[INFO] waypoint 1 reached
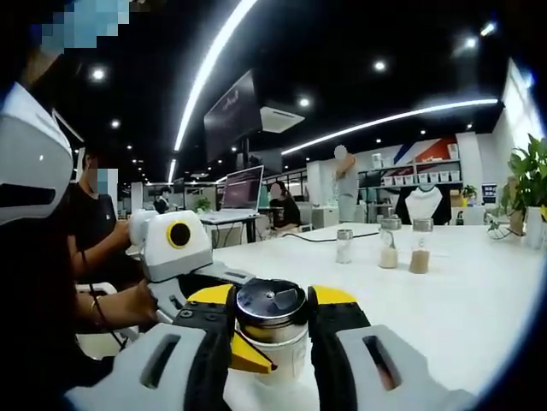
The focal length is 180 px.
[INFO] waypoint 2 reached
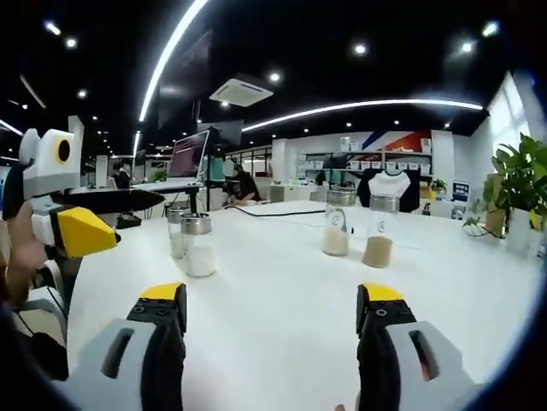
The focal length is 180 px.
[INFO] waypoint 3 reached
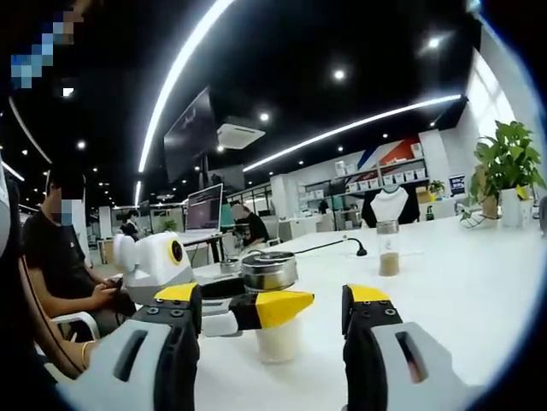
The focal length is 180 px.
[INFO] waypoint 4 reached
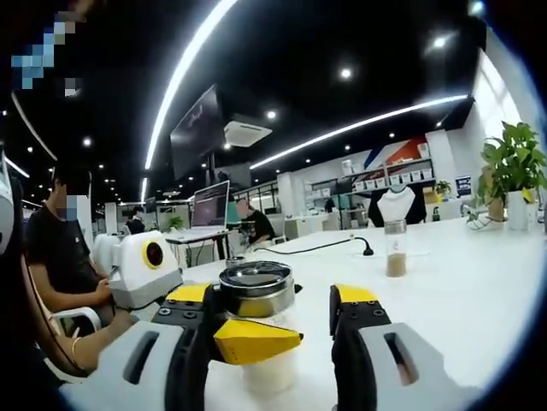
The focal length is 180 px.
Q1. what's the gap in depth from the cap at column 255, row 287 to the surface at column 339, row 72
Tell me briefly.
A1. 2.02 m more distance.

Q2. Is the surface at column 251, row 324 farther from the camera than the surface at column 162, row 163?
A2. no

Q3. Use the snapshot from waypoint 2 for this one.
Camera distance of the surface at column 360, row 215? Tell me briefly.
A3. 0.74 m, roughly.

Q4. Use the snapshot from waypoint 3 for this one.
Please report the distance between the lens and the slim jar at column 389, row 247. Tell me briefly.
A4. Approximately 0.33 m.

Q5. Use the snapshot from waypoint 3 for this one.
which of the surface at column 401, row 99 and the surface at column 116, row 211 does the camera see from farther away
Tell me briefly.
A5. Probably the surface at column 116, row 211.

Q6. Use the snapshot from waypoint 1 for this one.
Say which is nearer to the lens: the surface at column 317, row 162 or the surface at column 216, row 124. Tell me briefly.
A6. The surface at column 216, row 124.

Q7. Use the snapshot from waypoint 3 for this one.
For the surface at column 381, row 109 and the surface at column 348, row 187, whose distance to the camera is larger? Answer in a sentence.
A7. The more distant is the surface at column 348, row 187.

